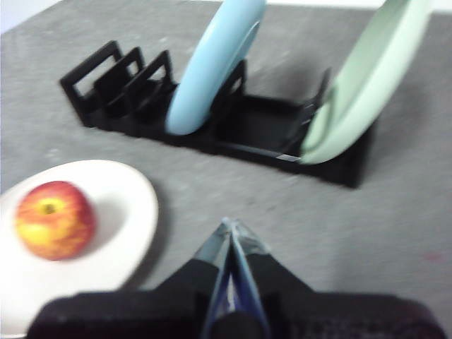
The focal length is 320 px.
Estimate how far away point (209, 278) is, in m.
0.086
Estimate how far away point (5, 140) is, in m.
0.477
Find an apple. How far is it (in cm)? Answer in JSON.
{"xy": [54, 219], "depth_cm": 28.7}
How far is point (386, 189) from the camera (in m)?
0.348
